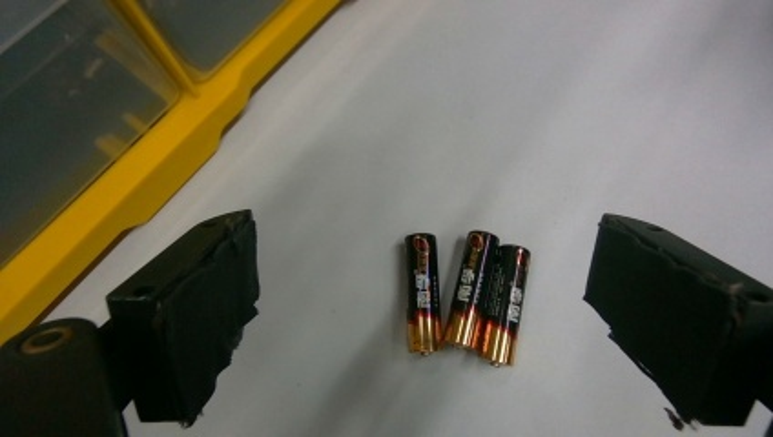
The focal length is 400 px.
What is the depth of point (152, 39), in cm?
14.7
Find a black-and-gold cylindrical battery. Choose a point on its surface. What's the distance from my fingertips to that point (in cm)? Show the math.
Where the fingertips would meet: pixel (420, 245), depth ≈ 11.4 cm
Black-and-gold cylindrical battery: pixel (425, 332), depth ≈ 15.9 cm
Forward = object depth - fingertip depth = 15.9 - 11.4 = 4.5 cm
Right of the fingertips ≈ 0.6 cm
Down from the fingertips ≈ 3.8 cm
Distance = √(forward² + right² + down²) = √(4.5² + 0.6² + 3.8²) = 5.9 cm
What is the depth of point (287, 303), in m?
0.174
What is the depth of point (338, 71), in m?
0.214
